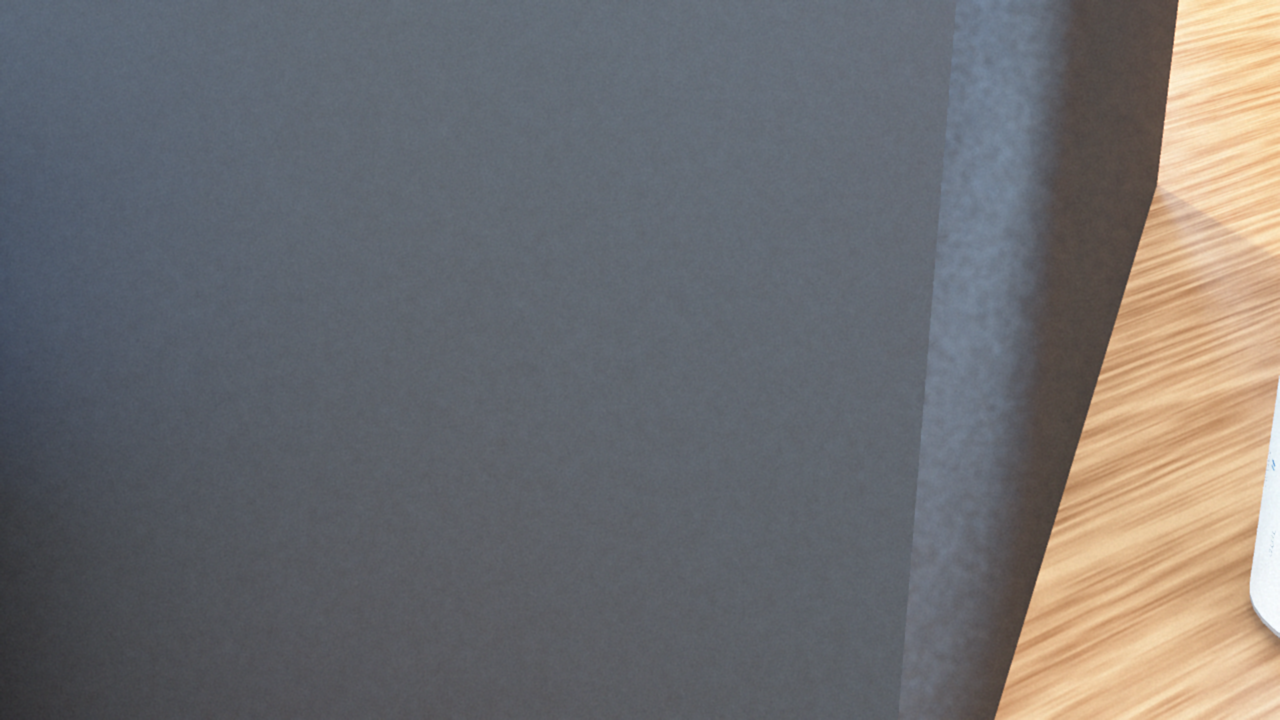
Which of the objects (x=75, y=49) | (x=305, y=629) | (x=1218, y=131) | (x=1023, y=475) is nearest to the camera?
(x=75, y=49)

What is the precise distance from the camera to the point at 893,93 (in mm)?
258

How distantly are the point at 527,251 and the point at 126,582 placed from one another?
0.245ft

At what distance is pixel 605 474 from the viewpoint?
285mm

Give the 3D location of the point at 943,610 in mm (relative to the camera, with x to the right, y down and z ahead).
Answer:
(39, 32, 316)

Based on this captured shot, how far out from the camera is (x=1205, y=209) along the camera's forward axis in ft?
2.125

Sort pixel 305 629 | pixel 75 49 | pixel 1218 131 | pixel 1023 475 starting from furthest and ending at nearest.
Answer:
pixel 1218 131 > pixel 1023 475 > pixel 305 629 > pixel 75 49

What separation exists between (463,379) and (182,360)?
0.119ft

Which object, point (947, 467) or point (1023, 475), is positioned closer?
point (947, 467)

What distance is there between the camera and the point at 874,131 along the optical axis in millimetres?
260

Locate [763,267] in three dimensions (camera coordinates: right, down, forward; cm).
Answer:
(1.4, -1.0, 26.9)

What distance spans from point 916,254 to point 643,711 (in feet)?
0.228

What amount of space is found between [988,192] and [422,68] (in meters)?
0.074

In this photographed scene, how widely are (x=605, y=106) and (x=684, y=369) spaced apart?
32 millimetres

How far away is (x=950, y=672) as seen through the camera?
1.095 ft

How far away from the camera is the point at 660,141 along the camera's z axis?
0.267 meters

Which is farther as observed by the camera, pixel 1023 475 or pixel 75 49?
pixel 1023 475

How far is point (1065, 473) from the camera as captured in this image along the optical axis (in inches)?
19.17

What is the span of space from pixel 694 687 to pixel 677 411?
3.6 cm

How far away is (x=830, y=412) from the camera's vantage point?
0.898 feet

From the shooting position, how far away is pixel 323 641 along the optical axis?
0.306 metres

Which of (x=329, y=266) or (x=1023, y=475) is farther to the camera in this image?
(x=1023, y=475)

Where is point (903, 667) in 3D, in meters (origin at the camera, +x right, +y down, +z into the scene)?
(0.031, 0.036, 0.285)
